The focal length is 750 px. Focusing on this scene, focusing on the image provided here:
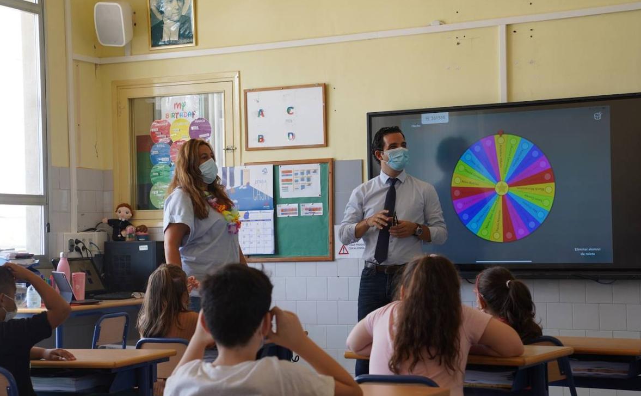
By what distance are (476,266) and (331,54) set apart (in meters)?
1.86

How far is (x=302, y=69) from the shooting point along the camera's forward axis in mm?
5606

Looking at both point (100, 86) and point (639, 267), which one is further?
point (100, 86)

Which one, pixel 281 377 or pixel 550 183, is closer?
pixel 281 377

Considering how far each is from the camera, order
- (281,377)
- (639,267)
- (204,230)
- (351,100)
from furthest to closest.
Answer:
1. (351,100)
2. (639,267)
3. (204,230)
4. (281,377)

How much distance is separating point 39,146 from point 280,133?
1.83 meters

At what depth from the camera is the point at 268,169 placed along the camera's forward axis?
563cm

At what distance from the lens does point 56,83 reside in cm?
584

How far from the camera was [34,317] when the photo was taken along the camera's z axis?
9.34ft

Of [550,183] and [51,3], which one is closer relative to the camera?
[550,183]

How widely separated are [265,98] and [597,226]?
2538mm

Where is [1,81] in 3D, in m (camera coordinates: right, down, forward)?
(-2.33, -0.85, 5.51)

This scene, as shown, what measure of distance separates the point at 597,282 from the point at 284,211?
223 cm

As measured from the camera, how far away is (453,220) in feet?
16.7

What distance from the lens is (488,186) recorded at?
5.01 metres

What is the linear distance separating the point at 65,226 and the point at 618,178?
13.2 ft

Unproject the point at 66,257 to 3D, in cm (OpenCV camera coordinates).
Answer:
(-182, 43, 538)

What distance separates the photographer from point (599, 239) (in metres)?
4.74

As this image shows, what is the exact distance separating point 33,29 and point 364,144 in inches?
105

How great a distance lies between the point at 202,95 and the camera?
5910mm

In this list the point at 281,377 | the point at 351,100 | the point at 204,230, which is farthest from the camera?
the point at 351,100

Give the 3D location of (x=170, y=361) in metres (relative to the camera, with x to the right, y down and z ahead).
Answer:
(-0.66, 0.72, 3.29)

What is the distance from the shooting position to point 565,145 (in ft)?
15.9
